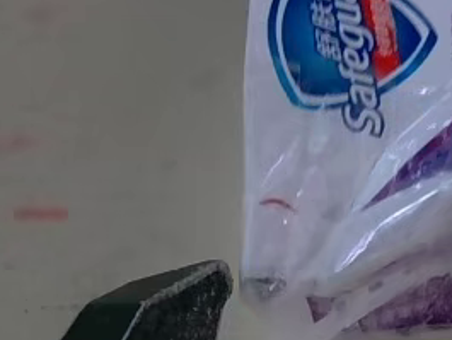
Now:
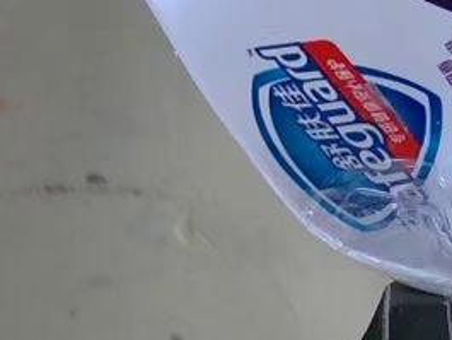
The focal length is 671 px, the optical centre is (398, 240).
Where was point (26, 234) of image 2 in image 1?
out of view
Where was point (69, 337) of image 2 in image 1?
out of view
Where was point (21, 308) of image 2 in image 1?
out of view
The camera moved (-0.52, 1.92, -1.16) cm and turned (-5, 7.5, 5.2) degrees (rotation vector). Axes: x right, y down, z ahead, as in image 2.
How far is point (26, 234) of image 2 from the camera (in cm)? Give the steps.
Same point in image 1: out of view, so can't triangulate
Depth ≈ 13.8 cm
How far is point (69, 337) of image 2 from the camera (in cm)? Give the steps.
Same point in image 1: out of view, so can't triangulate
Depth ≈ 13.3 cm
